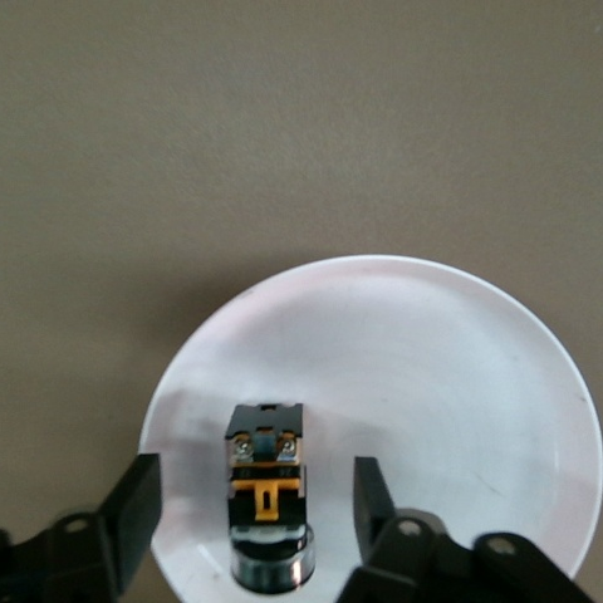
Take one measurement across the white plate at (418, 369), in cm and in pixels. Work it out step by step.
Actual span ≈ 18.1 cm
Edges: (146, 451), (591, 402)
Span in the image = √((591 − 146)² + (451 − 402)²) = 448 px
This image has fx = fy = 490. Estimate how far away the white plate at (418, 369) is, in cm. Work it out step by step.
Distance = focal length × actual span ÷ span in the image = 490 × 18.1 ÷ 448 = 19.8 cm
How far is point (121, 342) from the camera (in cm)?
20.9
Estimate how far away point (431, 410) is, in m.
0.205
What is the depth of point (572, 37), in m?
0.188
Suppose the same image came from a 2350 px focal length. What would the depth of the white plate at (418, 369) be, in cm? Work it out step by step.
Distance = focal length × actual span ÷ span in the image = 2350 × 18.1 ÷ 448 = 94.9 cm
